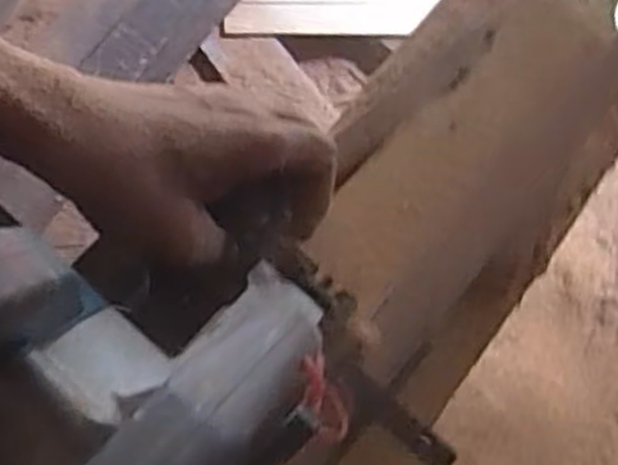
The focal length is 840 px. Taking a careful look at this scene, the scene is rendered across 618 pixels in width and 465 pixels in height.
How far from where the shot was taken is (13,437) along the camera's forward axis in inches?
10.77

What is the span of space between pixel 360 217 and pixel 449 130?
66 millimetres

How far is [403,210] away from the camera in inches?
16.83

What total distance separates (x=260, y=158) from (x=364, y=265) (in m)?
0.09

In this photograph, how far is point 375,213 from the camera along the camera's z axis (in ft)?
1.40

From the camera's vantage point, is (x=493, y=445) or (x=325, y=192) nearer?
(x=325, y=192)

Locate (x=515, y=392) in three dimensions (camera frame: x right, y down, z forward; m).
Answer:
(0.252, 0.194, 1.097)

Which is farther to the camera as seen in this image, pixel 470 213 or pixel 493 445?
pixel 493 445

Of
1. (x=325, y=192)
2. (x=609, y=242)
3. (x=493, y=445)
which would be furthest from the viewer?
(x=609, y=242)

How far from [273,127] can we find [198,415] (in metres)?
0.15

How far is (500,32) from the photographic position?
454 millimetres

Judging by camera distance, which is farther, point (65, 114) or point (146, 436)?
point (65, 114)

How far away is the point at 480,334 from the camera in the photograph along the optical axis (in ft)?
1.70

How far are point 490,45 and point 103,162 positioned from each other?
0.23m

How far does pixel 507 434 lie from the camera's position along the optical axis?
42.29 inches

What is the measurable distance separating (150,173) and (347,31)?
1.01m

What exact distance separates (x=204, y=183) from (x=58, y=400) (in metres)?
0.11

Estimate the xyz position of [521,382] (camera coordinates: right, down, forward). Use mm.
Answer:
(263, 184, 1110)

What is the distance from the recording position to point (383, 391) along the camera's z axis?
401mm

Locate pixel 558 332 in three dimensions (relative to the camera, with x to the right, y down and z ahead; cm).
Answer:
(32.3, 12.6, 115.6)

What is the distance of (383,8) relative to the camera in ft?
4.26

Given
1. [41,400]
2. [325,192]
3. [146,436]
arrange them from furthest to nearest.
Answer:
1. [325,192]
2. [41,400]
3. [146,436]

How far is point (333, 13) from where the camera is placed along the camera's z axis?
51.17 inches
